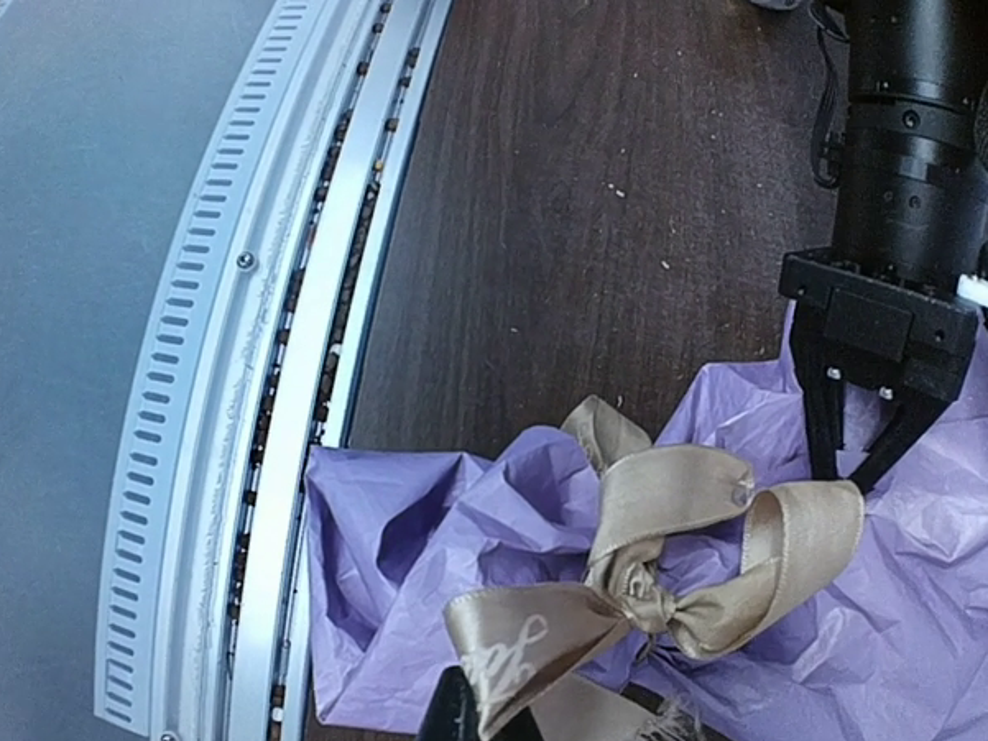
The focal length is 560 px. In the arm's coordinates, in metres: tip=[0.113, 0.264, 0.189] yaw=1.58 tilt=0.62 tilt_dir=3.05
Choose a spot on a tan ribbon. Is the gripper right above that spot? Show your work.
Tan ribbon: pixel (689, 488)
Spot straight below the gripper: (453, 574)
Gap right in the picture ≈ 0.060 m
Gap up in the picture ≈ 0.036 m
Picture right, in the arm's axes = (cos(yaw), sin(yaw)) = (cos(1.58), sin(1.58)) = (-0.009, 1.000)
Picture up, in the arm's axes = (-sin(yaw), cos(yaw)) = (-1.000, -0.009)
Move = gap right × picture right + gap up × picture up = 0.060 × (-0.009, 1.000) + 0.036 × (-1.000, -0.009) = (-0.037, 0.060) m
Target = tip + move = (0.113, 0.264) + (-0.037, 0.060) = (0.076, 0.324) m
Length of the move = √((-0.037)² + 0.060²) = 0.070 m
Lined up (within 0.02 m)? 0.070 ≥ 0.02, so no
